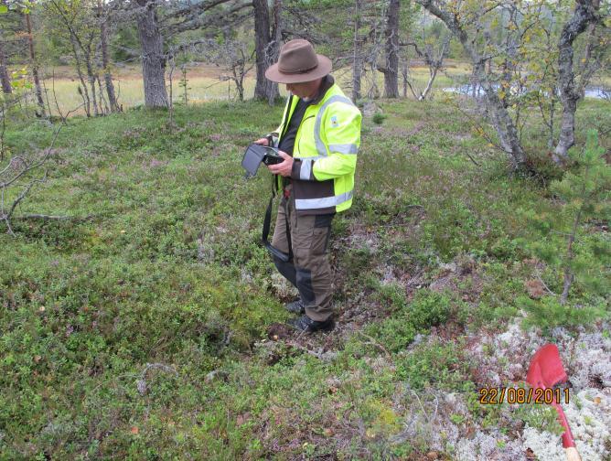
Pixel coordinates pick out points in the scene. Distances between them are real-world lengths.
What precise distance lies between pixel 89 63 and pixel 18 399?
16.8 meters

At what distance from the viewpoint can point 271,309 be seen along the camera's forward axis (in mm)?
5309

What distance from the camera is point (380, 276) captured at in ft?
18.7

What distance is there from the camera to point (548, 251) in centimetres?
345

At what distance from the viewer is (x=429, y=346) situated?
4.03 metres

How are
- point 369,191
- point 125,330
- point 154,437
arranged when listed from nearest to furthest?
1. point 154,437
2. point 125,330
3. point 369,191

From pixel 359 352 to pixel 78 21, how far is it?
57.9 ft

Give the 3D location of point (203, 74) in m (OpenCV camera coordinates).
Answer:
(-12.08, -18.47, 51.81)

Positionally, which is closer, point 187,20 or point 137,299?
point 137,299

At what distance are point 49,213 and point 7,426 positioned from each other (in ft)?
14.0

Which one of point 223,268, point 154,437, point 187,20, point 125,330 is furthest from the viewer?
point 187,20

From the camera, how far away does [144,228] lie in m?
6.58

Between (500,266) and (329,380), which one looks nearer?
(329,380)

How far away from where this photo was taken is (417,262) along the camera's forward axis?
18.8ft

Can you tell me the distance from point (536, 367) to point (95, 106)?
59.5ft

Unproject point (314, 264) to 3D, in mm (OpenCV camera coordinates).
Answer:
(94, 371, 4727)

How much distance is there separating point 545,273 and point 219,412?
3.75 metres

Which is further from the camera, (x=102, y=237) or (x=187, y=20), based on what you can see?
(x=187, y=20)

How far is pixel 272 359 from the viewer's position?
4.52 metres

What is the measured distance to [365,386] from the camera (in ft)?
11.8

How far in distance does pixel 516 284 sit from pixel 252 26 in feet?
64.7

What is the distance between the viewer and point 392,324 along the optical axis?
15.0 feet

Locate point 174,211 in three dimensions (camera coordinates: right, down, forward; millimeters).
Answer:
(-2167, -310, 7223)
